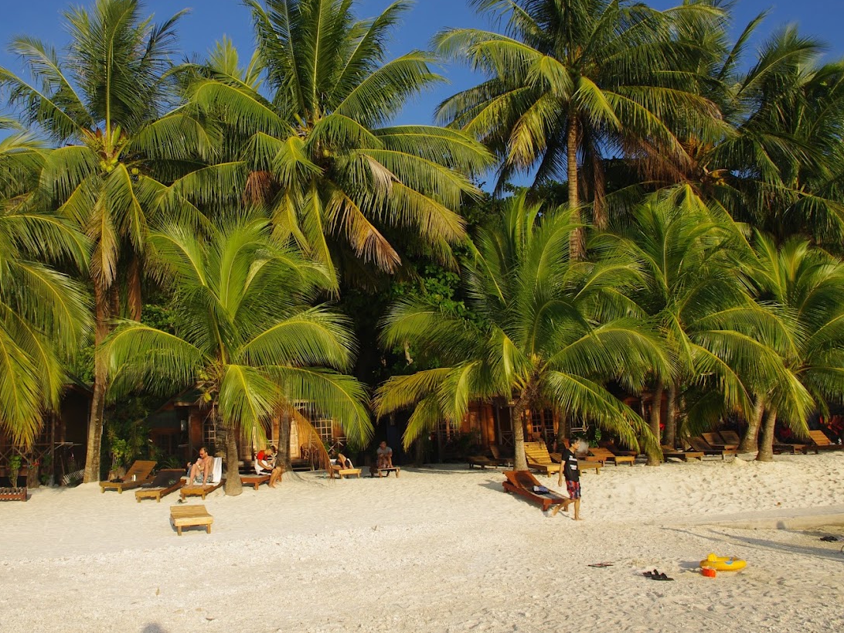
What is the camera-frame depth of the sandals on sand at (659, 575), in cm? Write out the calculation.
Edge pixels: (643, 571), (673, 579)
Actual size across the view ≈ 34.5 cm
Size in pixels = √((673 − 643)² + (579 − 571)²) = 31 px
Focal length ≈ 780 px
Depth = focal length × actual size ÷ size in pixels = 780 × 34.5 ÷ 31 = 868.1 cm
